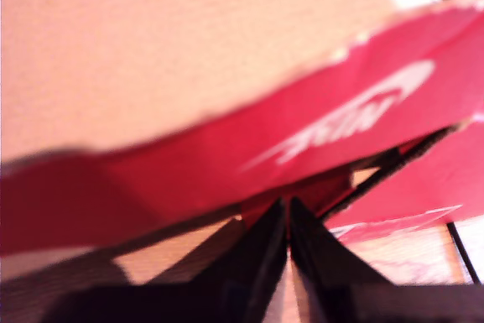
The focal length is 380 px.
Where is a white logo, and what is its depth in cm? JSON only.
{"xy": [356, 115], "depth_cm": 5.7}
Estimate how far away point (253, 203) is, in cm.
16.1
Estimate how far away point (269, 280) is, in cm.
9.1
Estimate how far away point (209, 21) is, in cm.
9.4
